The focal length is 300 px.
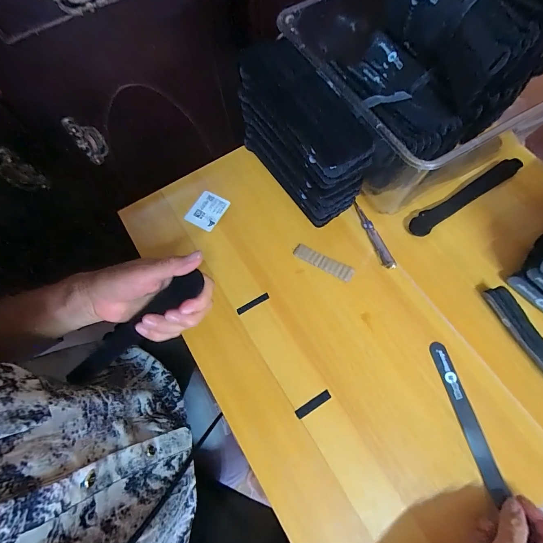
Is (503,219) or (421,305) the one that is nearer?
(421,305)

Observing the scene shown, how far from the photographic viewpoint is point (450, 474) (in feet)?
1.071

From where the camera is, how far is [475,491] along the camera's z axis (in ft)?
1.068

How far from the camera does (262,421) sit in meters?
0.357

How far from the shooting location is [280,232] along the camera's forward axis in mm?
446

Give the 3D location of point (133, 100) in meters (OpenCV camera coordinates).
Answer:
(-0.216, -0.267, 0.479)

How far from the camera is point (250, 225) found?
0.452m

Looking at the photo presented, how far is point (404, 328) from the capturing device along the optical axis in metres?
0.386

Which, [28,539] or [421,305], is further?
[421,305]

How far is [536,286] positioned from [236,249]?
38.7 centimetres

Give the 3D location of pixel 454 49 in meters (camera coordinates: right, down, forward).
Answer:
(0.245, -0.296, 0.406)

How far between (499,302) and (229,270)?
0.354 m

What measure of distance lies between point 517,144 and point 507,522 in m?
0.500

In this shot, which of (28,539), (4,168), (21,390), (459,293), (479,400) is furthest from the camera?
(4,168)

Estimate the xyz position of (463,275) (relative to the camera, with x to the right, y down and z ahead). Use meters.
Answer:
(0.262, 0.006, 0.409)

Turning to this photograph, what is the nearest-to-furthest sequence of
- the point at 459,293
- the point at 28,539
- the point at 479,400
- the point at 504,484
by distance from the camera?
the point at 28,539
the point at 504,484
the point at 479,400
the point at 459,293

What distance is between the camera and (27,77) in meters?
0.388

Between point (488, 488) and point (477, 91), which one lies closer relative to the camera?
point (488, 488)

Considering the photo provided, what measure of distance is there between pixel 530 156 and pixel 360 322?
372 mm

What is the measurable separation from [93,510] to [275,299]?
27.3cm

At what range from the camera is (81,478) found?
0.236 meters

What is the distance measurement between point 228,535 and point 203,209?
472mm

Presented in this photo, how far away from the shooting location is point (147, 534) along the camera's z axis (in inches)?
10.21
